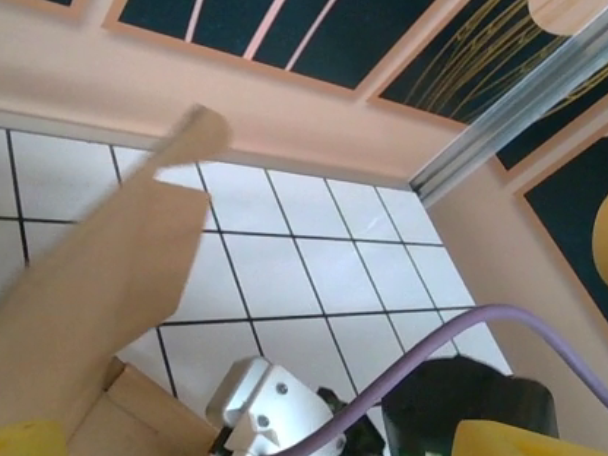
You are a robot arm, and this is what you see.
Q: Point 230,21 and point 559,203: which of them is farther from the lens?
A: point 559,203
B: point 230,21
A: A
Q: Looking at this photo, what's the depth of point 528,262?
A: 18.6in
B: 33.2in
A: B
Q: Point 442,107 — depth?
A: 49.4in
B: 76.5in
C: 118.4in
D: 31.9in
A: D
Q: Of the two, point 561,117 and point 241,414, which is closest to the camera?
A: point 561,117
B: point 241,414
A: B
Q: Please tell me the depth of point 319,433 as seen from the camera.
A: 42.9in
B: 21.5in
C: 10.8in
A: C
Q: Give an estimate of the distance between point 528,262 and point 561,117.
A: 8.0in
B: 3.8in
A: A
